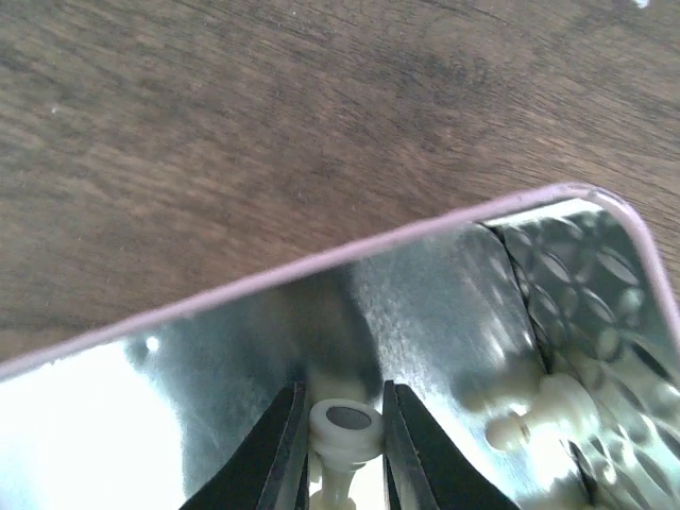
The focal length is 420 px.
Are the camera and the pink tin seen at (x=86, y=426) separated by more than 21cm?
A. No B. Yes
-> A
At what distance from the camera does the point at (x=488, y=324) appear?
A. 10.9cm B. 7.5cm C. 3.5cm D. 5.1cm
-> A
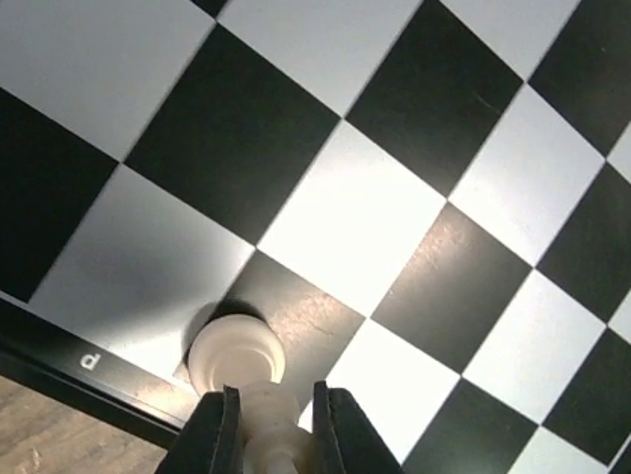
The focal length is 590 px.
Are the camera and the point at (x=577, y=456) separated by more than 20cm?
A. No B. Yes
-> A
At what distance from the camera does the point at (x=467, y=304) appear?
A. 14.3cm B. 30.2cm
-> A
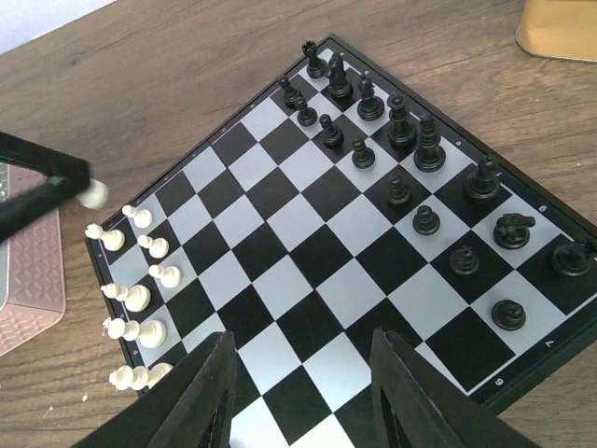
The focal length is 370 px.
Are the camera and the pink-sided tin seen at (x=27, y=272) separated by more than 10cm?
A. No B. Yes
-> B
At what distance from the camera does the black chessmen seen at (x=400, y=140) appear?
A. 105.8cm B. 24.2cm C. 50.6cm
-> B
